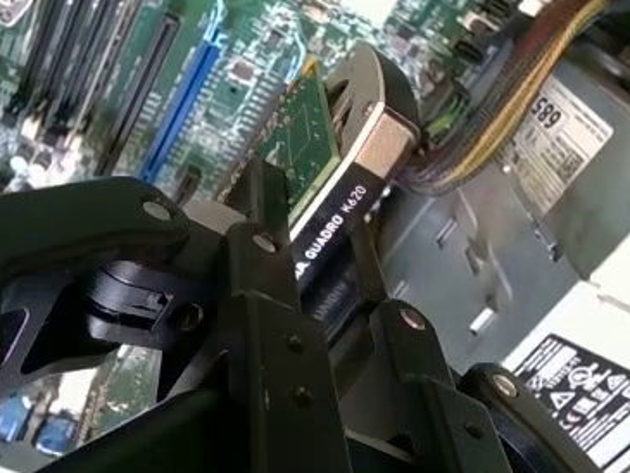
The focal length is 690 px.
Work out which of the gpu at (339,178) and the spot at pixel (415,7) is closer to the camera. the gpu at (339,178)
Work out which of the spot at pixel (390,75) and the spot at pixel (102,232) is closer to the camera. the spot at pixel (102,232)
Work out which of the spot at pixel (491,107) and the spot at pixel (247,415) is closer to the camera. the spot at pixel (247,415)
